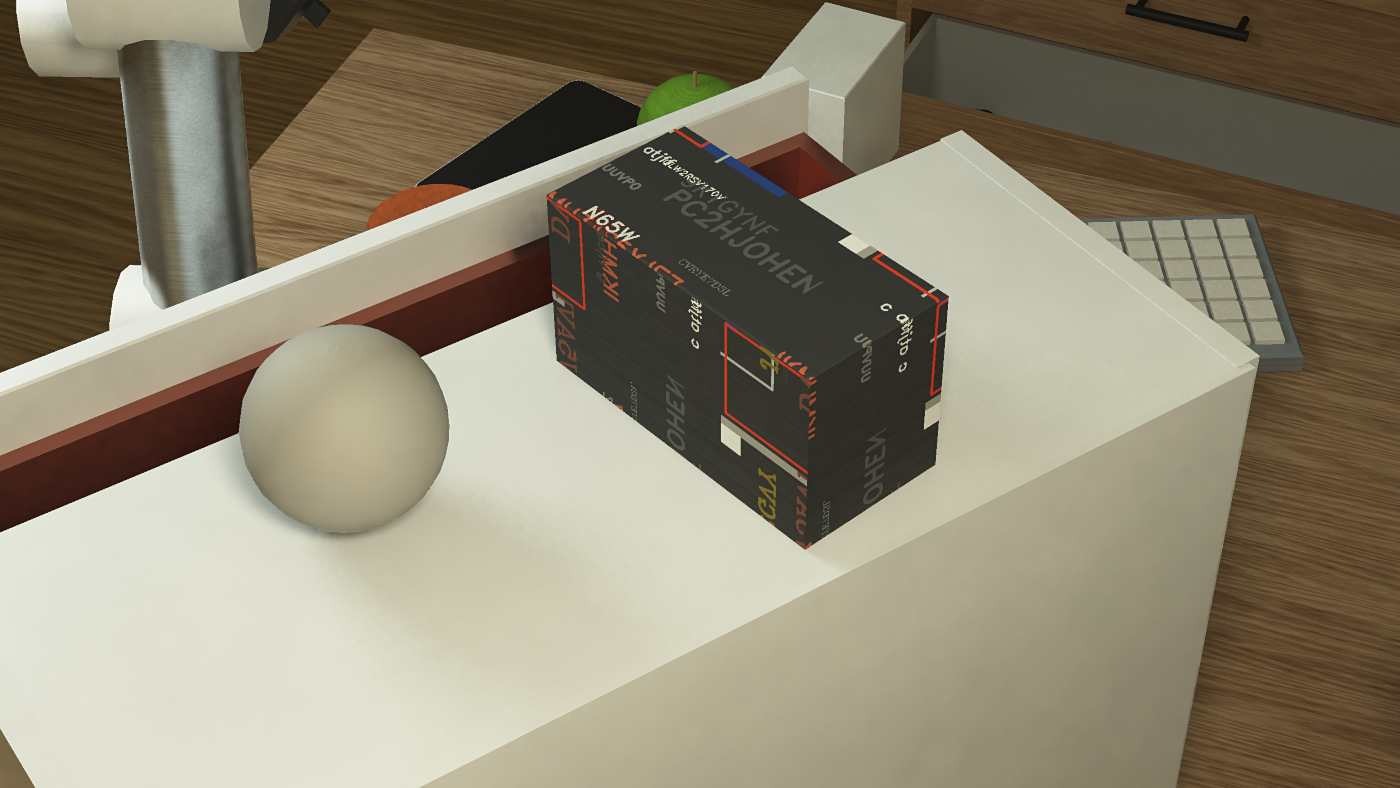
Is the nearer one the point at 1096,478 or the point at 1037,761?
the point at 1096,478

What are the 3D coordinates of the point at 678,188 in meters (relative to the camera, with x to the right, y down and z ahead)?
(-0.007, -0.068, 0.794)

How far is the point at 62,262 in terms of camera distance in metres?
2.461

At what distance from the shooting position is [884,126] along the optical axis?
4.741ft

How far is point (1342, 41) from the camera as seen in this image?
2326mm

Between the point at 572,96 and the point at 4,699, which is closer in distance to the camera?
the point at 4,699

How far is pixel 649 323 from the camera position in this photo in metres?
0.780

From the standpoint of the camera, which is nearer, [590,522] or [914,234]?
[590,522]

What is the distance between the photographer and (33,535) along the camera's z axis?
77.8cm

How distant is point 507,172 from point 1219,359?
69.6 centimetres

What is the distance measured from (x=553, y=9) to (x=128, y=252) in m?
0.625

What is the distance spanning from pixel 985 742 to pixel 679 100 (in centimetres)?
62.9

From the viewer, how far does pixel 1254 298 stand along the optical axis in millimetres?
1348

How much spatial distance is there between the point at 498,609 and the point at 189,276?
1.114 feet

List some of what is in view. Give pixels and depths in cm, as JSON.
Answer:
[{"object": "box", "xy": [747, 332], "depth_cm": 73.8}]

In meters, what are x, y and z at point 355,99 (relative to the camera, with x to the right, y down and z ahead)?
(-0.221, -0.189, 1.531)

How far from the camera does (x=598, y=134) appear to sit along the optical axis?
1.486 meters

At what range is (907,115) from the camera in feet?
7.946
